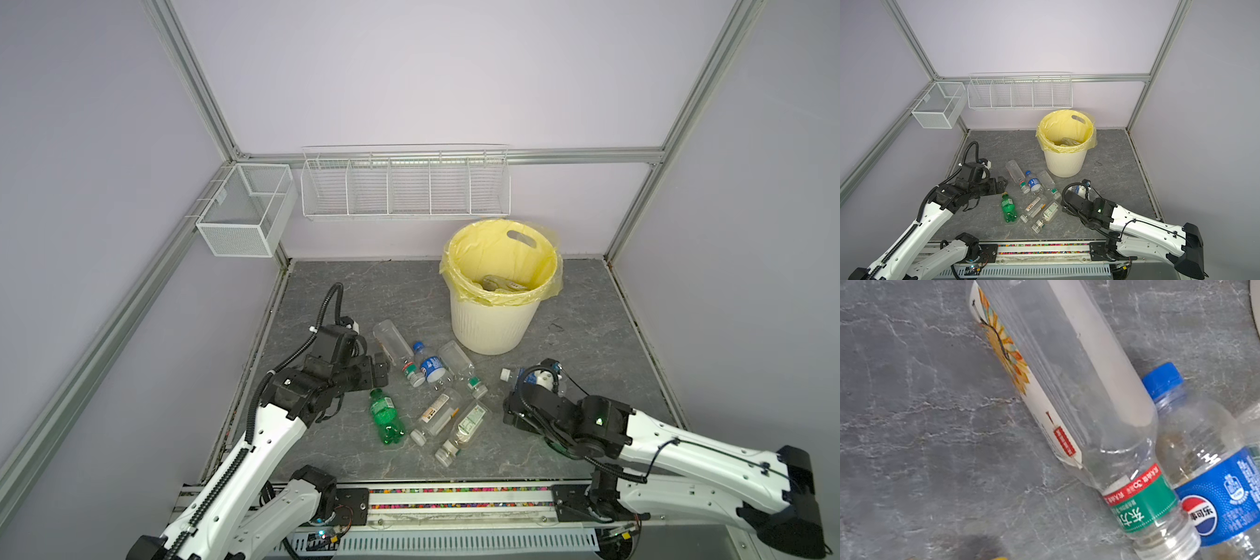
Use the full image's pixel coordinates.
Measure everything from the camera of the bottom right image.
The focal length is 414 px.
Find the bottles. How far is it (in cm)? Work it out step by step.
Position in the image: (1064, 362)
Edges: (1041, 430), (1137, 375)
Apparent span = sqrt((1137 - 1041)^2 + (430 - 375)^2) = 111 px
True span: about 6.5 cm
Depth = focal length * true span / apparent span = 414 * 6.5 / 111 = 24.2 cm
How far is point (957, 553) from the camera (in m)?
0.264
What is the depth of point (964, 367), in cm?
28.2
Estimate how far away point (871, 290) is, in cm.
27.3
